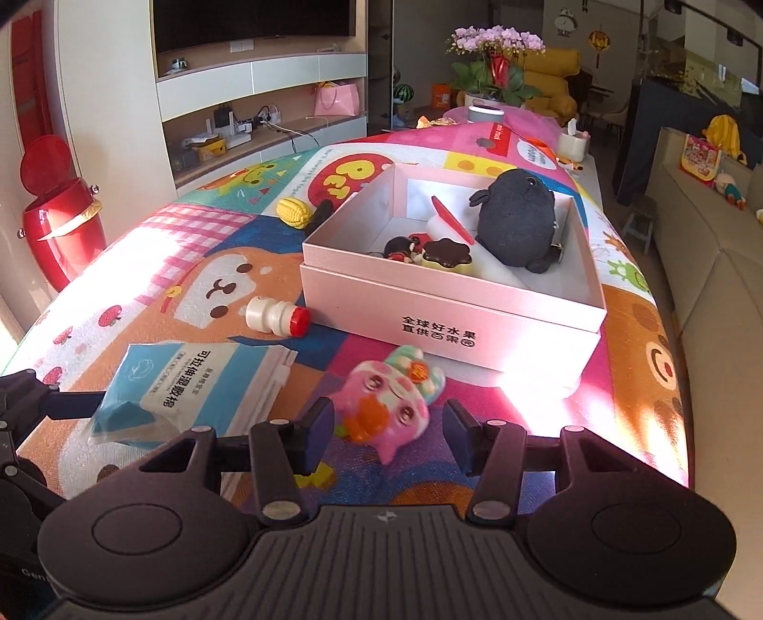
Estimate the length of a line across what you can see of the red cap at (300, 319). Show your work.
True size ≈ 2.1 cm
Edges: (296, 337), (303, 307)
Size in pixels = √((303 − 296)² + (337 − 307)²) = 31 px
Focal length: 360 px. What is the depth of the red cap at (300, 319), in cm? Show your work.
Distance from the camera = focal length × true size ÷ size in pixels = 360 × 2.1 ÷ 31 = 24.4 cm
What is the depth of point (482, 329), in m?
0.213
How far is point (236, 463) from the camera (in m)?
0.084
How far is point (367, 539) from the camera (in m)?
0.049
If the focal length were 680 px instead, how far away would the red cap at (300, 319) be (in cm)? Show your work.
Distance from the camera = focal length × true size ÷ size in pixels = 680 × 2.1 ÷ 31 = 46.1 cm
